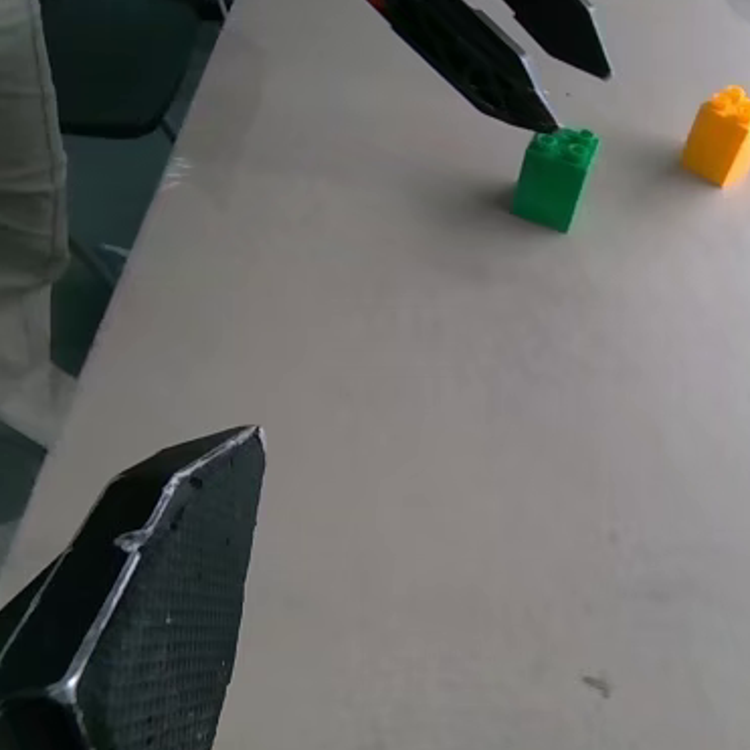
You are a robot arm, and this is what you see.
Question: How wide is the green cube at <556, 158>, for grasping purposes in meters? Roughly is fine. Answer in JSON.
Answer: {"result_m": 0.03}

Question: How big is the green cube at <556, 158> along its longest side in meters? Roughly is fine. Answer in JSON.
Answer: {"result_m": 0.05}

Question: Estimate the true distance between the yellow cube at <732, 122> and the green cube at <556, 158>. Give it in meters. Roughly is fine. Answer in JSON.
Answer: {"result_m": 0.12}

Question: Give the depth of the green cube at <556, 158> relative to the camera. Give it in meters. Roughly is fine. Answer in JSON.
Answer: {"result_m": 0.37}

